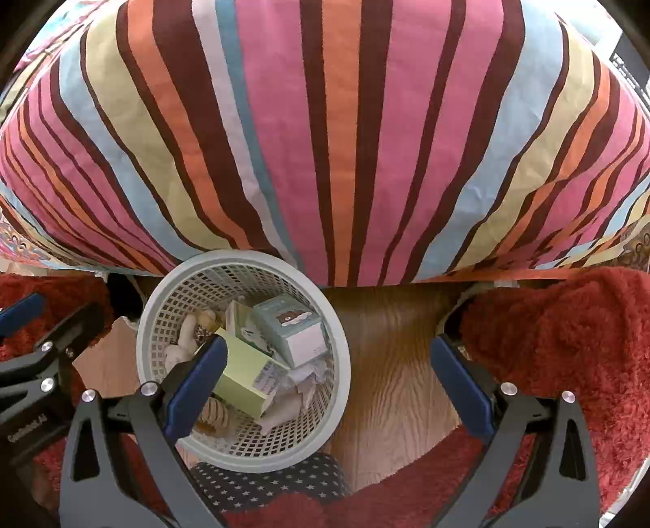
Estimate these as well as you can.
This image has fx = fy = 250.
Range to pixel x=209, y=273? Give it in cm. From the viewpoint of this photo, pixel x=209, y=273 is 26.3 centimeters away.
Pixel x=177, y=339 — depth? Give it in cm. In this image, the depth of pixel x=177, y=339 is roughly 27.2 centimeters.
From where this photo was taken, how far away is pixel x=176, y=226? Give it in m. Pixel x=176, y=226 lies at roughly 0.181 meters from the camera.
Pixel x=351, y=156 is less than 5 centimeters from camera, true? no
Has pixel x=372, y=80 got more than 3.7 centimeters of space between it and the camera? yes
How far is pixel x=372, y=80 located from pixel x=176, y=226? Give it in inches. The 3D distance between pixel x=372, y=80 and pixel x=176, y=226 comes to 7.2 inches.
